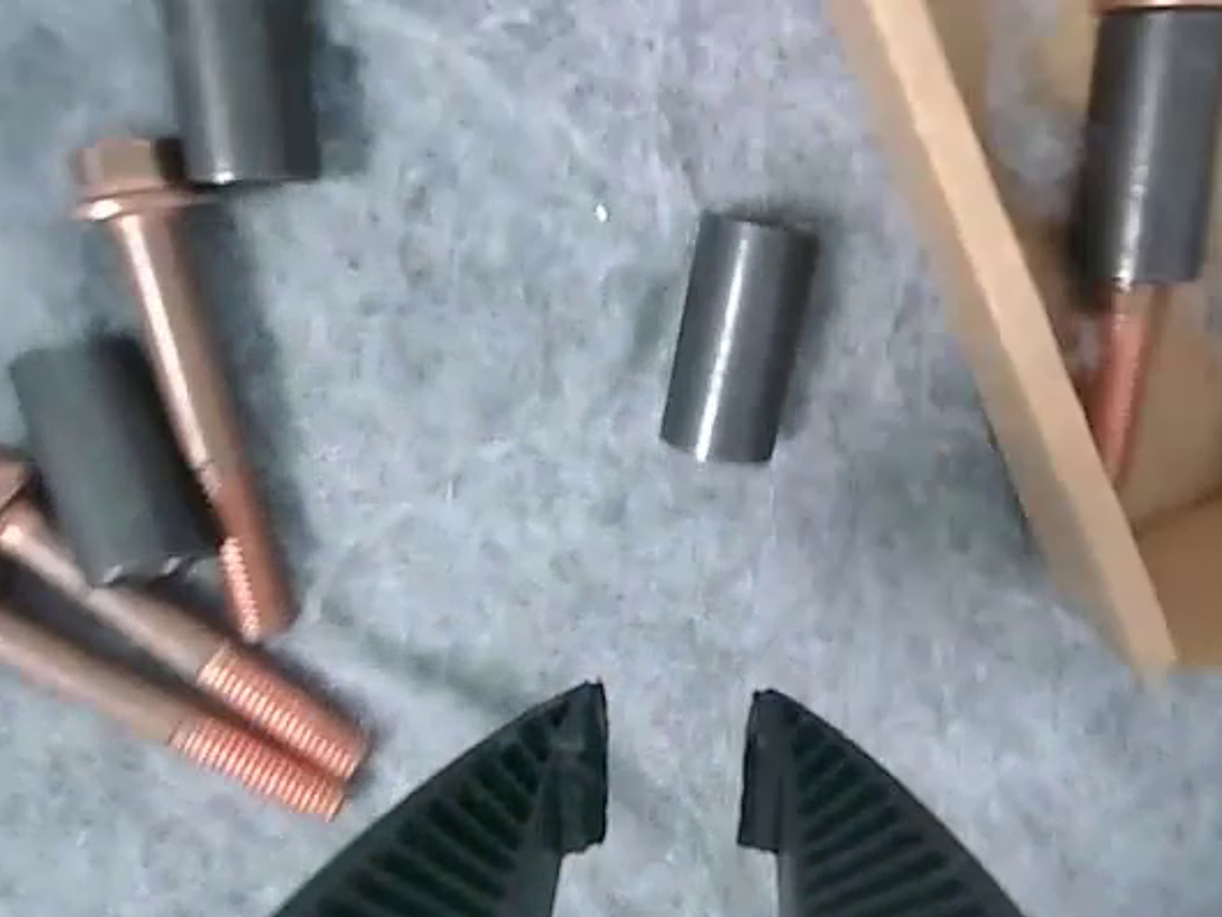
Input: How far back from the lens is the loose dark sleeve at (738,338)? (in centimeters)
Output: 15.4 centimeters
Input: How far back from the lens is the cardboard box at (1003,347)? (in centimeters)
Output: 13.0 centimeters
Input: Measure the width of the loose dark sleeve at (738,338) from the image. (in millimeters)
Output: 18 millimeters
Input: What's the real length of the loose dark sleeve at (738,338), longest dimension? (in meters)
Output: 0.036 meters
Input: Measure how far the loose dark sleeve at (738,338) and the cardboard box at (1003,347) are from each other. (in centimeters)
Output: 4.0 centimeters
